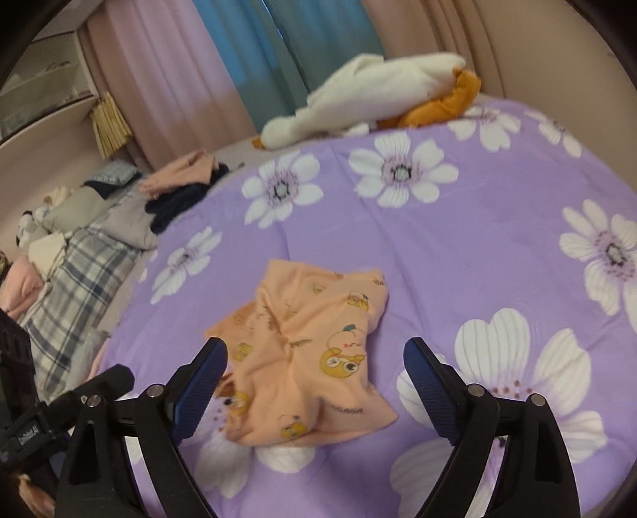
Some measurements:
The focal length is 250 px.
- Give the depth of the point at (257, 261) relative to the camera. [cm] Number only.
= 45.6
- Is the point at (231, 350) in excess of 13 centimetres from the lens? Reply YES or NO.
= YES.
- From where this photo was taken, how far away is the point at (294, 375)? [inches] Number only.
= 8.5
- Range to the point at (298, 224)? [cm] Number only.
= 49.9
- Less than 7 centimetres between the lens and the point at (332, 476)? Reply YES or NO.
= NO.
